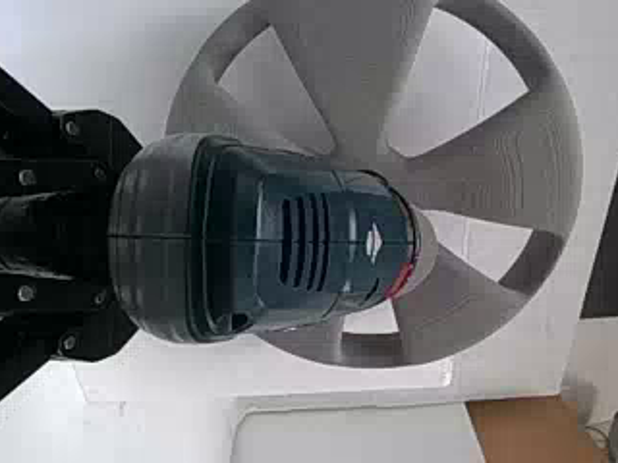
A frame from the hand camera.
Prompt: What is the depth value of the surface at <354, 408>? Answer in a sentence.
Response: The estimated depth of the surface at <354, 408> from the camera is 1.228 metres.

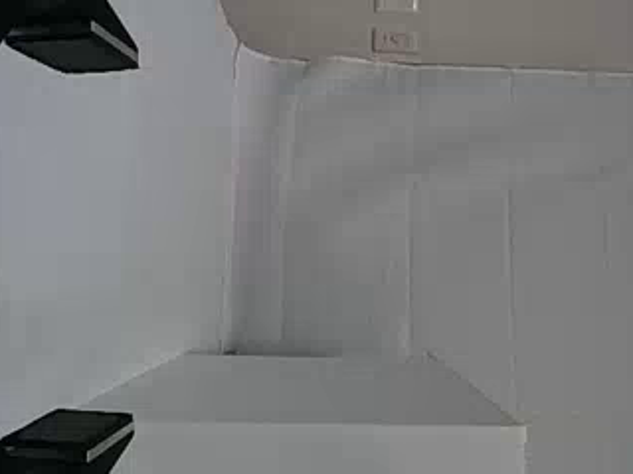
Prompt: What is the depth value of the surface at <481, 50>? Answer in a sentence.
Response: The estimated depth of the surface at <481, 50> from the camera is 1.073 metres.

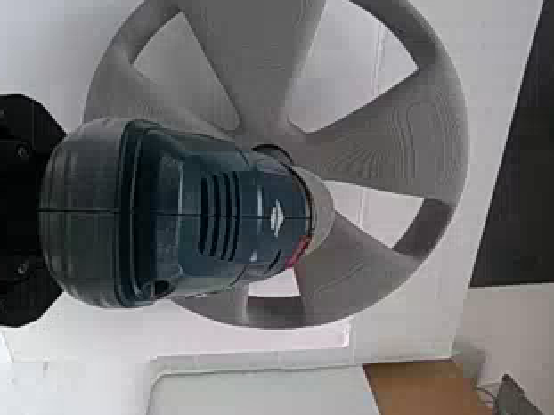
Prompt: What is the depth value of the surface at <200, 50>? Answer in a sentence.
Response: The estimated depth of the surface at <200, 50> from the camera is 0.305 metres.

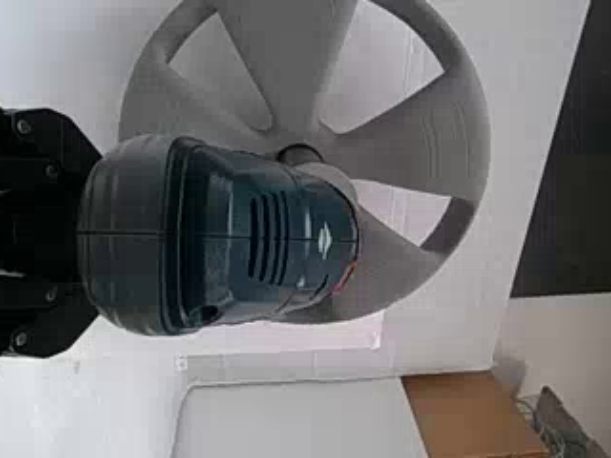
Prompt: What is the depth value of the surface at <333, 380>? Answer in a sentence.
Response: The estimated depth of the surface at <333, 380> from the camera is 1.294 metres.

